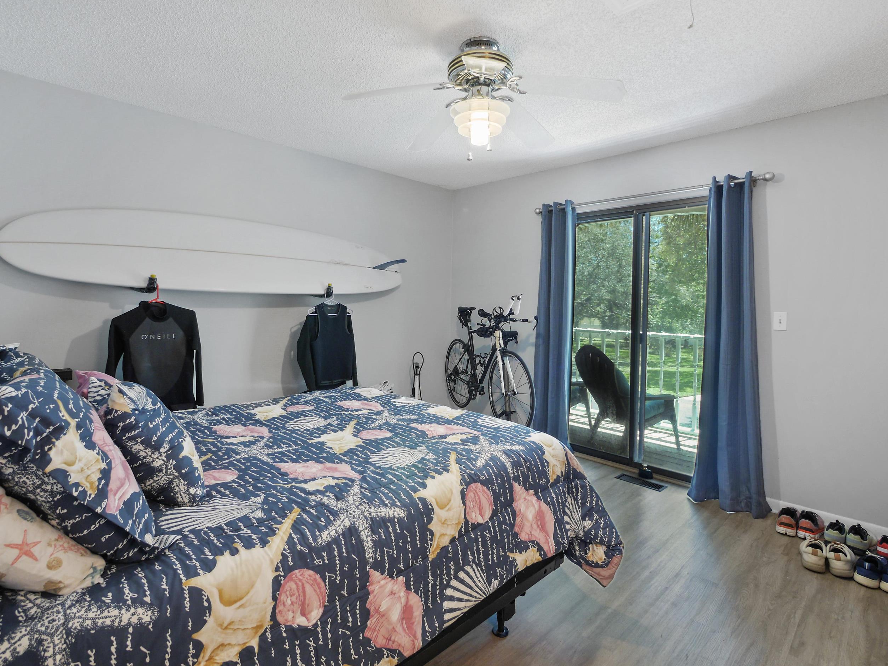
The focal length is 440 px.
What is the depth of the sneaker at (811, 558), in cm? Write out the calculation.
Edges: (813, 538), (814, 572)
True size across the view ≈ 16.9 cm
Apparent size = √((814 − 813)² + (572 − 538)²) = 34 px
Distance from the camera = focal length × true size ÷ apparent size = 440 × 16.9 ÷ 34 = 218.7 cm
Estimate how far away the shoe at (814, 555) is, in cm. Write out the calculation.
Edges: (814, 538), (814, 572)
True size across the view ≈ 16.8 cm
Apparent size = 572 − 538 = 34 px
Distance from the camera = focal length × true size ÷ apparent size = 440 × 16.8 ÷ 34 = 217.4 cm
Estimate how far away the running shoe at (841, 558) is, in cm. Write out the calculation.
Edges: (841, 543), (841, 577)
True size across the view ≈ 17.4 cm
Apparent size = 577 − 543 = 34 px
Distance from the camera = focal length × true size ÷ apparent size = 440 × 17.4 ÷ 34 = 225.2 cm
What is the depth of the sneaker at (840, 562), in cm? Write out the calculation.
Edges: (840, 542), (840, 577)
True size across the view ≈ 17.3 cm
Apparent size = 577 − 542 = 35 px
Distance from the camera = focal length × true size ÷ apparent size = 440 × 17.3 ÷ 35 = 217.5 cm
